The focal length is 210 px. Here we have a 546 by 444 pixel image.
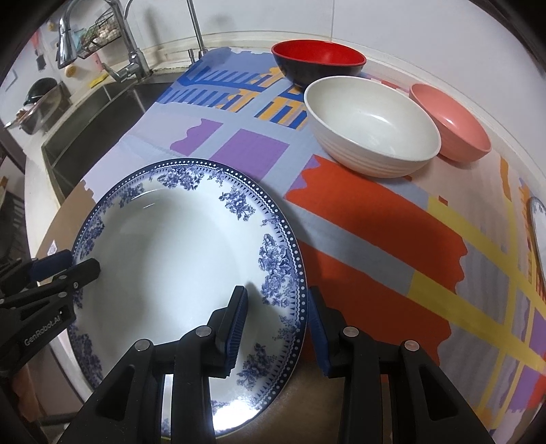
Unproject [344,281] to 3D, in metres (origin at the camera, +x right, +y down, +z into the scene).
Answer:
(0.048, 0.033, 0.139)

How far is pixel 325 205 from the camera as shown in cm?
16.3

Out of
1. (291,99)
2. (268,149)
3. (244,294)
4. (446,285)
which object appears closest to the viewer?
(244,294)

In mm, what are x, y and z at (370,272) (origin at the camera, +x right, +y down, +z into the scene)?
(68, 27, 140)

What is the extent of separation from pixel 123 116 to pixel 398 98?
1.531 feet

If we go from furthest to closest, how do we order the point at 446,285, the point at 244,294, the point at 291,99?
the point at 291,99 → the point at 446,285 → the point at 244,294

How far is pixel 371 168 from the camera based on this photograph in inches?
5.50

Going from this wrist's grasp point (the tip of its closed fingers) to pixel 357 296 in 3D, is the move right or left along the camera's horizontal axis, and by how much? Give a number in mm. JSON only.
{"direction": "right", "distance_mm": 55}

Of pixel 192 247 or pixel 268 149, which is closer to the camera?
pixel 192 247

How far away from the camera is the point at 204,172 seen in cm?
14.9

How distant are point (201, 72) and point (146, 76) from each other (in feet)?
0.89

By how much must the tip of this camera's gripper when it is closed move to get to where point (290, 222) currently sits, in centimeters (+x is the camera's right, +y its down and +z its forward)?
(1.0, -4.6, 2.9)

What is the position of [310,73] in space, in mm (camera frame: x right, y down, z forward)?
(38, -176, 178)

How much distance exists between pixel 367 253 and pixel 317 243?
0.128 ft

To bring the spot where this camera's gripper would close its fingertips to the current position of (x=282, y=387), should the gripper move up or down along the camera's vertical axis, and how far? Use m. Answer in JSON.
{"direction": "down", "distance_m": 0.043}

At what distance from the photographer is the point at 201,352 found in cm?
6.3

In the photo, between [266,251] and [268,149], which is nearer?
[266,251]

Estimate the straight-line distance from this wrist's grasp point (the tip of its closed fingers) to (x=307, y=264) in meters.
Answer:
0.03

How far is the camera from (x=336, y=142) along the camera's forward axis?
5.32 inches

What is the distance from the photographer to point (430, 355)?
110 mm

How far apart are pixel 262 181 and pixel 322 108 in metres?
0.09

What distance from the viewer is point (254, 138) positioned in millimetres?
197

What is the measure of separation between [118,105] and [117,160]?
1.032 ft

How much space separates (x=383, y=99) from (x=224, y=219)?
7.91 inches

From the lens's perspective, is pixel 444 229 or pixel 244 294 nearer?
pixel 244 294

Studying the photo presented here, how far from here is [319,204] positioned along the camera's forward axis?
0.16 metres

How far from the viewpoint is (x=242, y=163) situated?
0.18 meters
